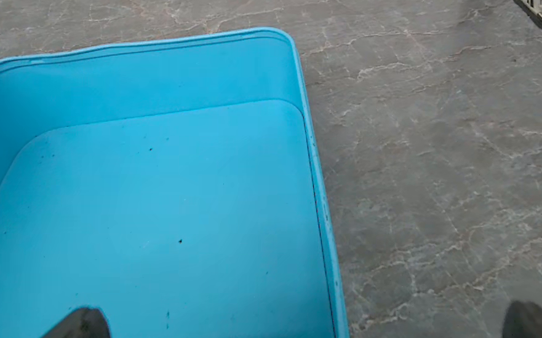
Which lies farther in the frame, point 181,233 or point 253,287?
point 181,233

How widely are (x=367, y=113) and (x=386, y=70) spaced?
0.155 ft

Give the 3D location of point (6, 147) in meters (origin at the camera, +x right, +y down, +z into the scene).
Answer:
(-0.160, -0.015, 0.269)

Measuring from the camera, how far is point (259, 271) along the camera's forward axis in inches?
8.32

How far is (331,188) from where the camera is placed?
23.8 centimetres

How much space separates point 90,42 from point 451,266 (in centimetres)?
32.2

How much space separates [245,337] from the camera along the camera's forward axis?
19.5 cm

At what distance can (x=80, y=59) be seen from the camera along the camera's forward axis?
246 mm

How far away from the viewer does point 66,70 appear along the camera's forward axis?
0.252 metres

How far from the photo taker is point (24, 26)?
382mm

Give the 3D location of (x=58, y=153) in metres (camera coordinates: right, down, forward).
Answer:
(-0.133, -0.012, 0.275)

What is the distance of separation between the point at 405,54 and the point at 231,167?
0.161 m

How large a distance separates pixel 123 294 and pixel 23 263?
0.058 m

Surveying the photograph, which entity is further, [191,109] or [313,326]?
[191,109]

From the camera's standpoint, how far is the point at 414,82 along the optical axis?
28.5 cm

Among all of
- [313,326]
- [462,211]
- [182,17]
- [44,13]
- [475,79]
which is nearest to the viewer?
[313,326]

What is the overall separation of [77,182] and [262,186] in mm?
110

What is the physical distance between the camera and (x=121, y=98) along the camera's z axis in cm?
27.3

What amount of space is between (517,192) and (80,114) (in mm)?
270

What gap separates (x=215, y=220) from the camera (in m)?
0.231

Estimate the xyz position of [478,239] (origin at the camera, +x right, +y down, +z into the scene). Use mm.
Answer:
(105, 32, 210)

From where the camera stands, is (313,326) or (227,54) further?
(227,54)

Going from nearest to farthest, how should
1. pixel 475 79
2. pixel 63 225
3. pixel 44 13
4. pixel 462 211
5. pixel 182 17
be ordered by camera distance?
pixel 462 211 < pixel 63 225 < pixel 475 79 < pixel 182 17 < pixel 44 13
